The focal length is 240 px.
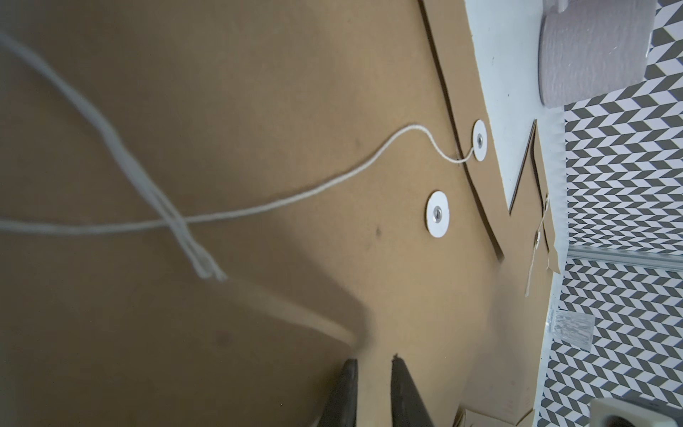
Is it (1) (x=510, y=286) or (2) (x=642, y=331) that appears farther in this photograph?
(2) (x=642, y=331)

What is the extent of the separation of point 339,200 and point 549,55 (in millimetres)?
328

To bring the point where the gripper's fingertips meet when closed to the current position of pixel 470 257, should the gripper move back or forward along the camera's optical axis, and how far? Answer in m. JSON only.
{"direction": "forward", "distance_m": 0.079}

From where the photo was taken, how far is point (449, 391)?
167mm

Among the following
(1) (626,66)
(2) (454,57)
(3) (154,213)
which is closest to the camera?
(3) (154,213)

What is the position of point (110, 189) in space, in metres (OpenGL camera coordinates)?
(-0.049, 0.007, -0.046)

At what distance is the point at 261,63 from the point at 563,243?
2.557 feet

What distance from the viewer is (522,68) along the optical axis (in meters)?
0.233

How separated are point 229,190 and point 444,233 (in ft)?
0.380

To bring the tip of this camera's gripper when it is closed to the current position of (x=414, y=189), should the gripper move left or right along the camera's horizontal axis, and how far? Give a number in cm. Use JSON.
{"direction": "right", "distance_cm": 2.6}

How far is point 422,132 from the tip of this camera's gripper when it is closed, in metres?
0.104

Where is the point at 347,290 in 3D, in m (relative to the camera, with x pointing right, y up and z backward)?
(-0.005, -0.022, -0.091)

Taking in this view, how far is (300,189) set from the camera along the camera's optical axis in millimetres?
74

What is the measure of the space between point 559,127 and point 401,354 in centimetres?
49.8

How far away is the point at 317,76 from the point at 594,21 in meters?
0.331

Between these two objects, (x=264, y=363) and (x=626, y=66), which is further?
(x=626, y=66)

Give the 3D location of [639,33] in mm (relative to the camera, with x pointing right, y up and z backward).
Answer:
(257, 174, -222)

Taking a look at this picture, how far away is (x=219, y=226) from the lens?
5.9cm

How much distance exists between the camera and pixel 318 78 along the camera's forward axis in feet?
0.248

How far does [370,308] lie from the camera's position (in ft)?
0.331

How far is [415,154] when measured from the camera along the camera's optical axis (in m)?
0.117

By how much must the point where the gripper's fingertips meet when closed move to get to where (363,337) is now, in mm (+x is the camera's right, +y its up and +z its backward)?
(0, 8, -4)

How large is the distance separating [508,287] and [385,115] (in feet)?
0.752

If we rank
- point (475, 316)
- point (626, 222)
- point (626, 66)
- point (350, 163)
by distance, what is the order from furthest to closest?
point (626, 222), point (626, 66), point (475, 316), point (350, 163)

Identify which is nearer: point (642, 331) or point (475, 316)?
point (475, 316)

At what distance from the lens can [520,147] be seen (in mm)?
250

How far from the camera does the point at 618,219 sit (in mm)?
591
